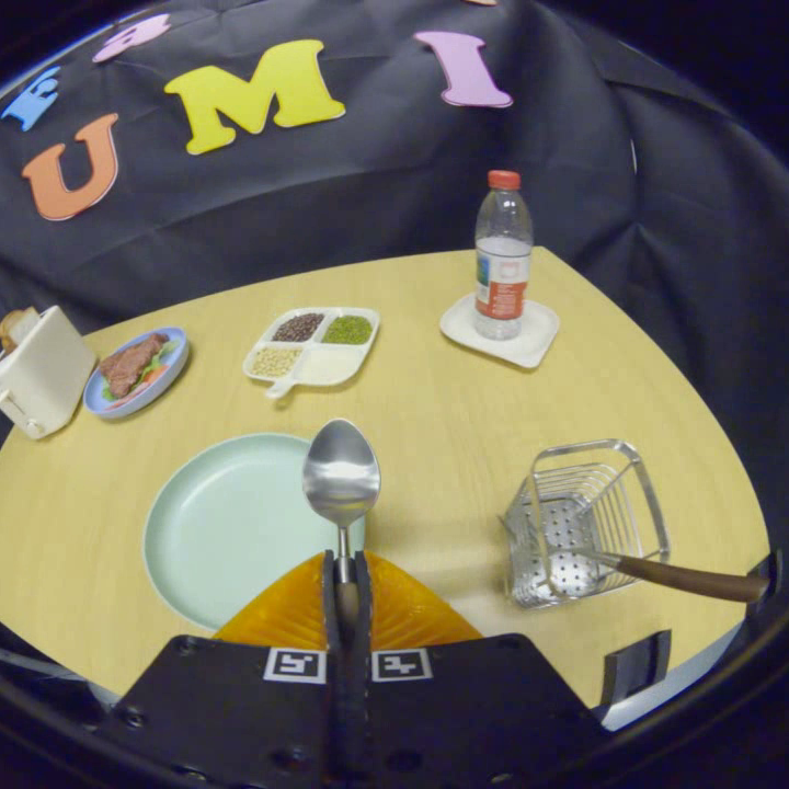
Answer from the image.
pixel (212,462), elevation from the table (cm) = 1.8
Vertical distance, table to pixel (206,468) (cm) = 1.7
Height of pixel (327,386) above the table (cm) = 0.0
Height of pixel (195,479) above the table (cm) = 1.6
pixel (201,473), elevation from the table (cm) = 1.6
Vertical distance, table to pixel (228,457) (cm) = 1.6
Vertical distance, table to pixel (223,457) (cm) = 1.8
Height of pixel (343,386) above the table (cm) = 0.0
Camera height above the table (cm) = 27.1
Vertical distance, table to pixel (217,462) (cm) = 1.6
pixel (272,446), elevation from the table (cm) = 1.8
